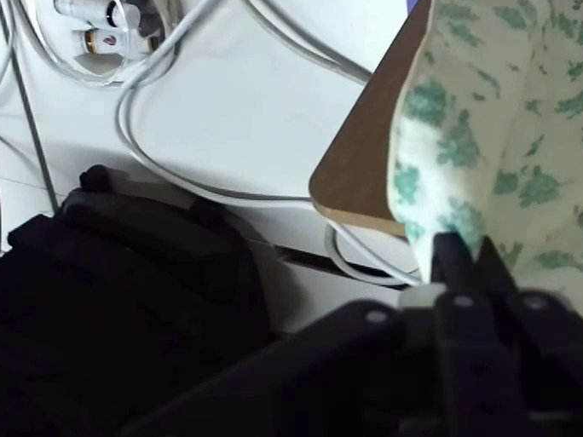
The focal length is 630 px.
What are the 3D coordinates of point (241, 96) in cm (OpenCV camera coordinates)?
(-4.8, -11.9, 61.6)

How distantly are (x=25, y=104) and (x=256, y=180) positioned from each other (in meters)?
0.330

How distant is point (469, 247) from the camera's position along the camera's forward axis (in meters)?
0.156

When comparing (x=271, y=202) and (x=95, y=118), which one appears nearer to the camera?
(x=271, y=202)

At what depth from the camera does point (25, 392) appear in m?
0.561

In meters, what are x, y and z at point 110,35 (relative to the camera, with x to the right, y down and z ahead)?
(-0.171, -0.175, 0.611)

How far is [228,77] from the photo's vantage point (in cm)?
61.3

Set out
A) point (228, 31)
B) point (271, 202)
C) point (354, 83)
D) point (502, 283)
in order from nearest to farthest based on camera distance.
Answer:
point (502, 283) → point (354, 83) → point (228, 31) → point (271, 202)

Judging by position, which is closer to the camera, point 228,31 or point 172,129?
point 228,31

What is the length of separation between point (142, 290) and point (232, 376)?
1.884 ft

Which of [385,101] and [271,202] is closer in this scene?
[385,101]

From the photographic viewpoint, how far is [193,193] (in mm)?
706

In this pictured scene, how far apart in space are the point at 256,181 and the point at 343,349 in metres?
0.553

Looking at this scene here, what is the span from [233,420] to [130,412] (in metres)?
0.525

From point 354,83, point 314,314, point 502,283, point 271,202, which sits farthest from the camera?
point 314,314

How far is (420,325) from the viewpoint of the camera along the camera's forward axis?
0.127 meters

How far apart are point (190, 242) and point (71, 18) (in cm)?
25.1

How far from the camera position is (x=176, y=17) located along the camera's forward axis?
60.6 cm

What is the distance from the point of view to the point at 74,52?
0.633 meters

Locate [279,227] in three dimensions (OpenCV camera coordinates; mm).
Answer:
(-11, 9, 667)

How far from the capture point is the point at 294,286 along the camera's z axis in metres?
0.698

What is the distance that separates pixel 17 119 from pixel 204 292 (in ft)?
1.156

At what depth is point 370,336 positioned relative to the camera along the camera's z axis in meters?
0.113
